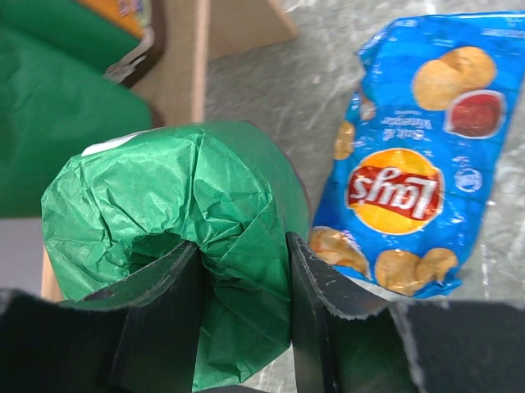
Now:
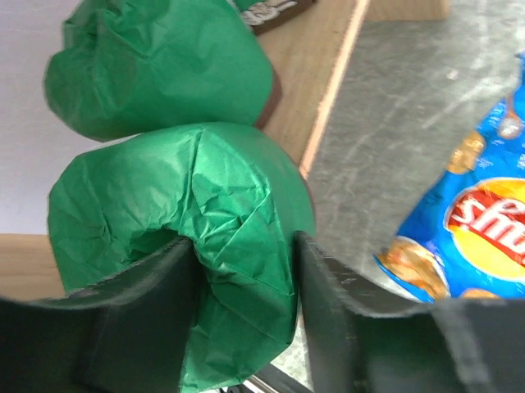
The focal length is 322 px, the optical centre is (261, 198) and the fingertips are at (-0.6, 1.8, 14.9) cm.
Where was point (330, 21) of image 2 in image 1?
[179, 66]
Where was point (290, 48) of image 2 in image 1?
[155, 94]
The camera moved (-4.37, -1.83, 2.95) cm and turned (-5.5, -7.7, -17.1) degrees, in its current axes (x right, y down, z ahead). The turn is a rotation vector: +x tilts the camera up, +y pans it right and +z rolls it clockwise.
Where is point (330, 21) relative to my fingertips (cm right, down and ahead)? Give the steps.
In image 1: (179, 66)
Lens distortion: small
With the camera's turn undone = (179, 66) rotated by (5.5, 7.7, 17.1) degrees = (268, 19)
Disparity in x = 268 - 330 = -62 px
Pixels from centre = 268 - 261 = 7 px
Depth = (focal length × move right - pixels from centre × move ahead) / disparity = (322 × (-4.37) - 7 × 2.95) / (-62) = (-1407.14 - 20.65) / (-62) = -1427.79 / (-62) = 23.0 cm
Right of the camera = (x - centre x) × depth / focal length = (330 - 261) × 23.0 / 322 = 4.9 cm
Down from the camera = (y - centre y) × depth / focal length = (21 - 198) × 23.0 / 322 = -12.6 cm
Offset = (right, down, depth) - fingertips = (4.9, -12.6, 23.0) - (-0.6, 1.8, 14.9) = (5.5, -14.4, 8.1) cm
Between the fingers? no
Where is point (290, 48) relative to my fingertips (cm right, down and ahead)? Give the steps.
In image 1: (155, 94)
Lens distortion: small
With the camera's turn undone = (155, 94) rotated by (5.5, 7.7, 17.1) degrees = (237, 42)
Disparity in x = 237 - 290 = -53 px
Pixels from centre = 237 - 261 = -24 px
Depth = (focal length × move right - pixels from centre × move ahead) / disparity = (322 × (-4.37) - (-24) × 2.95) / (-53) = (-1407.14 - (-70.8)) / (-53) = -1336.34 / (-53) = 25.2 cm
Right of the camera = (x - centre x) × depth / focal length = (290 - 261) × 25.2 / 322 = 2.3 cm
Down from the camera = (y - centre y) × depth / focal length = (48 - 198) × 25.2 / 322 = -11.7 cm
Offset = (right, down, depth) - fingertips = (2.3, -11.7, 25.2) - (-0.6, 1.8, 14.9) = (2.9, -13.5, 10.3) cm
Between the fingers? no
